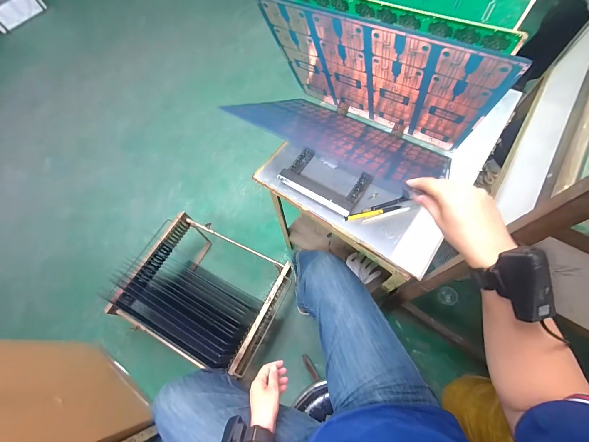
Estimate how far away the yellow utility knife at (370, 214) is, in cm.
60.7
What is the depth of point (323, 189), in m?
0.63
